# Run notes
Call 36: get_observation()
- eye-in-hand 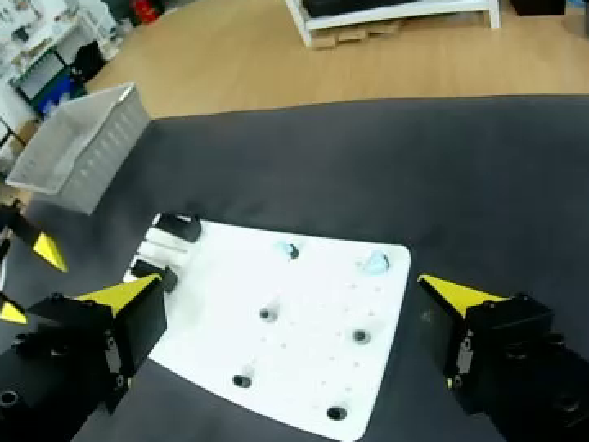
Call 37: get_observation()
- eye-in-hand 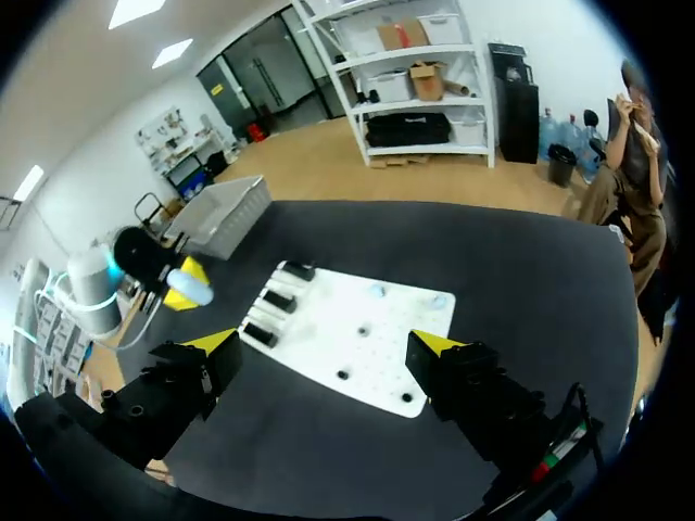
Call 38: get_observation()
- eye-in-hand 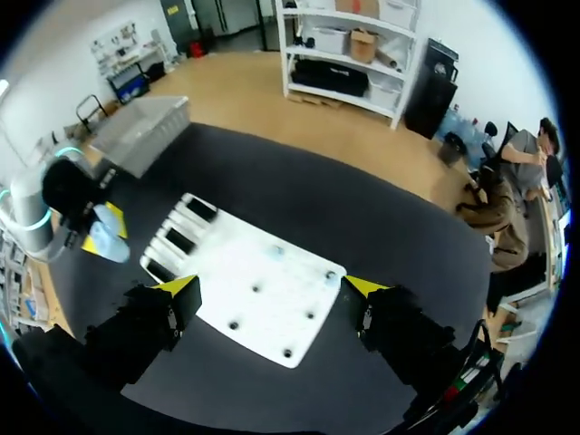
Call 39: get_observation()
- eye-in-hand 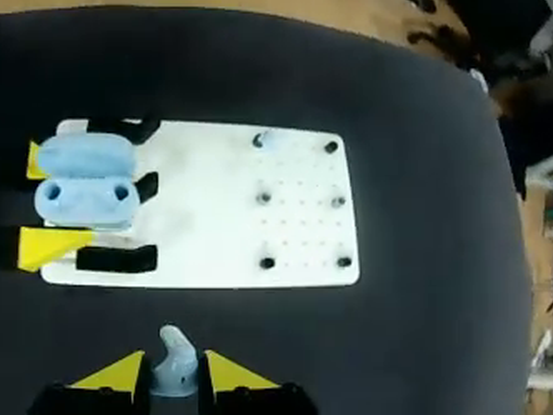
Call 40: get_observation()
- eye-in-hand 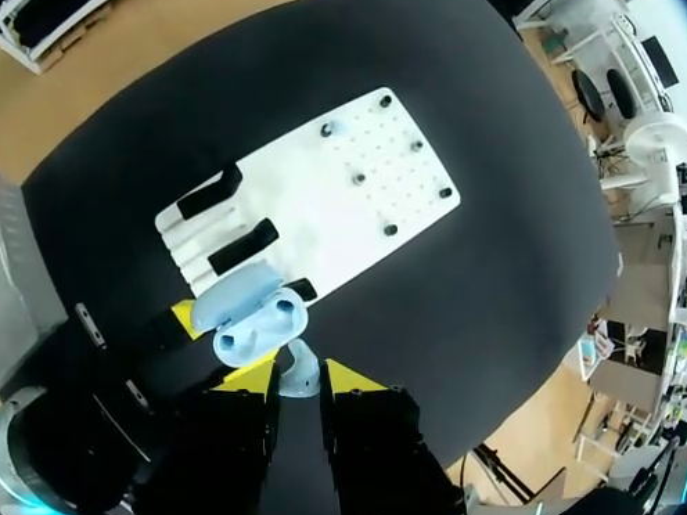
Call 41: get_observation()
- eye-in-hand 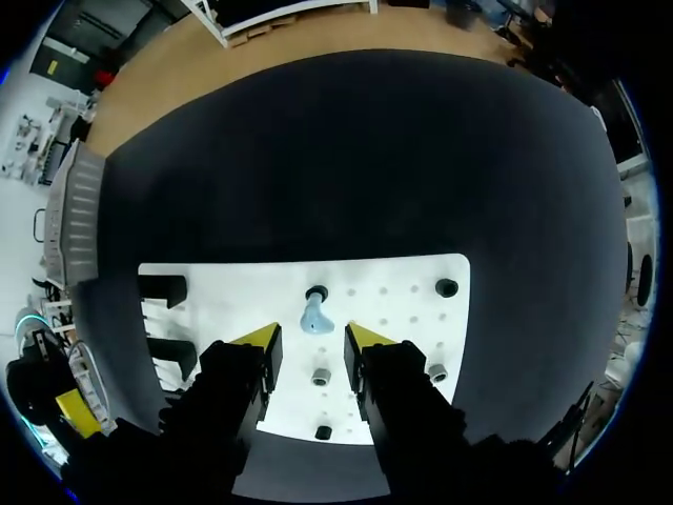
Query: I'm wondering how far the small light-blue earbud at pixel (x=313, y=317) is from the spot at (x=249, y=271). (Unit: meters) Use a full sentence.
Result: Measured in 3D, the distance from the spot at (x=249, y=271) to the small light-blue earbud at pixel (x=313, y=317) is 0.066m.
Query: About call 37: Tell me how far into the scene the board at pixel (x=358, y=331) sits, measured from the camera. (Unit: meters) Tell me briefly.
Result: The depth of the board at pixel (x=358, y=331) is 0.269m.
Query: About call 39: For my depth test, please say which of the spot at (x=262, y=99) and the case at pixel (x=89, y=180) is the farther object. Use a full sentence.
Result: For the spot at (x=262, y=99) versus the case at pixel (x=89, y=180), the deeper object is the spot at (x=262, y=99).
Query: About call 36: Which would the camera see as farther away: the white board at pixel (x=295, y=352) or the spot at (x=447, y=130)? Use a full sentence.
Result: Depth comparison of the white board at pixel (x=295, y=352) and the spot at (x=447, y=130): the farther is the spot at (x=447, y=130).
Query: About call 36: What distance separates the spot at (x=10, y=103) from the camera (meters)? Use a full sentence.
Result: Along the camera's viewing axis, the spot at (x=10, y=103) is 2.977m out.
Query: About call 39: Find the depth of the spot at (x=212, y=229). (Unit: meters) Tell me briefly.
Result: Measured from the camera, the spot at (x=212, y=229) is 0.309m away.
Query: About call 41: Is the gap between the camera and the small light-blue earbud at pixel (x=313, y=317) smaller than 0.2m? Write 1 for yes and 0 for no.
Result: 1
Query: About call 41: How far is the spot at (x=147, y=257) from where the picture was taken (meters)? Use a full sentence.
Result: The picture puts the spot at (x=147, y=257) at a depth of 0.185m.
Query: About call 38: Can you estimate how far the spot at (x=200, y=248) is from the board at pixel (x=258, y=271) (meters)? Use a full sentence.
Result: In the real scene, the board at pixel (x=258, y=271) and the spot at (x=200, y=248) are separated by 0.097m, point to point.
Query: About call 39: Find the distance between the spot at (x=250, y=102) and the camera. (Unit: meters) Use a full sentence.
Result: In camera coordinates, the spot at (x=250, y=102) has a depth of 0.369m.
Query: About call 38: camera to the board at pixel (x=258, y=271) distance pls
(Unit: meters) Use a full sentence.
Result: The board at pixel (x=258, y=271) has a depth from the camera of 0.255m.
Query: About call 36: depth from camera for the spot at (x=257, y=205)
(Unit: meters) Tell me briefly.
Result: The camera is separated from the spot at (x=257, y=205) by 0.365m.
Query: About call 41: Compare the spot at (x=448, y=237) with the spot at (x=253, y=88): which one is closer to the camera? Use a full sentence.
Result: Out of the spot at (x=448, y=237) and the spot at (x=253, y=88), closest to the camera is the spot at (x=448, y=237).
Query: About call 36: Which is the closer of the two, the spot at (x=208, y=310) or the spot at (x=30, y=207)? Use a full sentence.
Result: Of the spot at (x=208, y=310) and the spot at (x=30, y=207), the shallower in depth is the spot at (x=208, y=310).
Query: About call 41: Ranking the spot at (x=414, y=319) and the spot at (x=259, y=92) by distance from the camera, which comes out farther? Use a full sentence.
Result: Between the spot at (x=414, y=319) and the spot at (x=259, y=92), the one lying at greater depth is the spot at (x=259, y=92).
